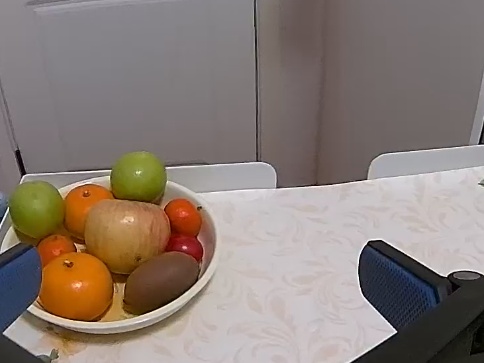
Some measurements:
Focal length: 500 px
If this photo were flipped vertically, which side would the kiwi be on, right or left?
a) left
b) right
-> a
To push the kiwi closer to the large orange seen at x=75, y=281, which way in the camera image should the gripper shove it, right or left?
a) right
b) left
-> b
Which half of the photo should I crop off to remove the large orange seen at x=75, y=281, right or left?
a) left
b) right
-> a
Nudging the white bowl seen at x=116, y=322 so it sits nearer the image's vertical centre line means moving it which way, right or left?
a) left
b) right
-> b
